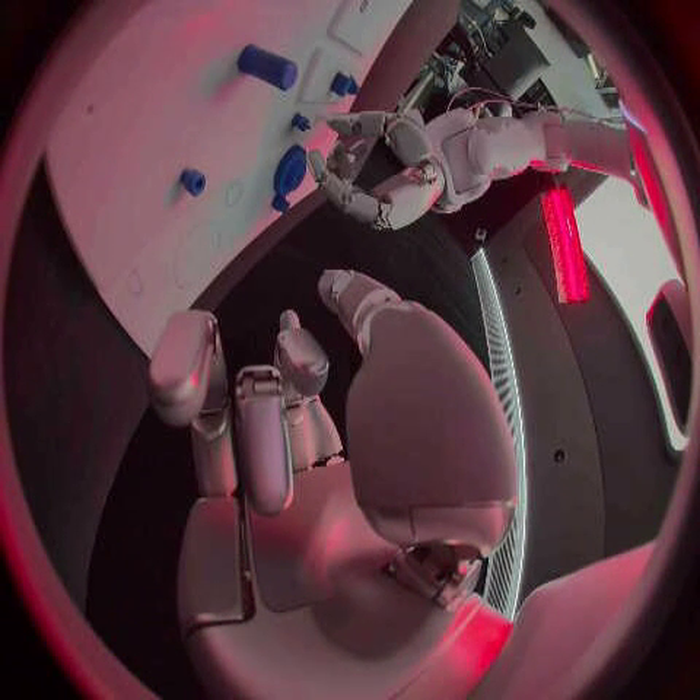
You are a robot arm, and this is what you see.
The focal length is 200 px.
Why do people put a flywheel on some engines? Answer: A flywheel stores rotational energy and smooths out uneven pulses of power.
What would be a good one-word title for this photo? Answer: Robotics
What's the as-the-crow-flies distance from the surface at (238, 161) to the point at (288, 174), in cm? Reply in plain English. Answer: About 9cm, straight-line.
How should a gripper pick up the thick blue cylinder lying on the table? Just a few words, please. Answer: Grip across its curved sides
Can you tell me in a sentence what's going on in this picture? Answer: A fisheye view shows a pale robotic hand in the foreground and another behind it, beside a light table with several blue parts on it, all tinged with reddish light.
